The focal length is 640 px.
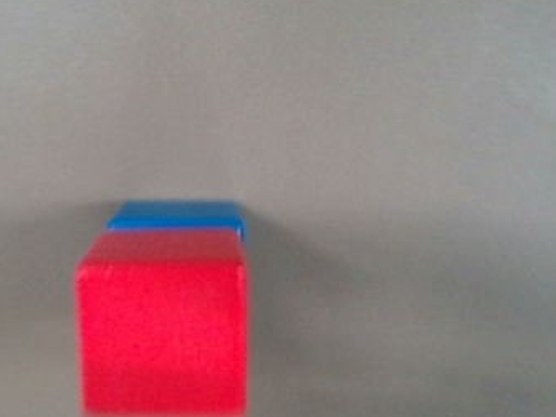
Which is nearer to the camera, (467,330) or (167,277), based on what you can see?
(167,277)

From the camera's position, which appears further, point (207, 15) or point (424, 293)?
point (424, 293)

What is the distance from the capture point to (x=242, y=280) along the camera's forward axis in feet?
0.609

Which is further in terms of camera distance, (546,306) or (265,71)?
(546,306)

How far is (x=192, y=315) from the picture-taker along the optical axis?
7.14 inches

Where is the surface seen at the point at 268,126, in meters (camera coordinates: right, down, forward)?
(-0.005, -0.034, 0.275)

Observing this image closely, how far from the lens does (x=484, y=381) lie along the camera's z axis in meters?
0.306

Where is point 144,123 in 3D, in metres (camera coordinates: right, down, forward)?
(-0.057, -0.036, 0.269)

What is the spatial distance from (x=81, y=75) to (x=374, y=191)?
0.440ft

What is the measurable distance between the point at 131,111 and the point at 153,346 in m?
0.121

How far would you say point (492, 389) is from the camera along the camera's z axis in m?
0.308

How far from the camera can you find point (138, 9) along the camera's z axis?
260mm

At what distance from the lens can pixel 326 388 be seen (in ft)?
0.980

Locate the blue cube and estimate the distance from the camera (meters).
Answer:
(176, 217), 0.249 meters

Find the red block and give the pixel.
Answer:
[161,333]

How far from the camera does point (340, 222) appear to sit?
0.286 metres

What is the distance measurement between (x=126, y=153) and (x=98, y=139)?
13mm

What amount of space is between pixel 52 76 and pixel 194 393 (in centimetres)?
15.1

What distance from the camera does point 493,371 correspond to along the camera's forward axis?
0.306 metres
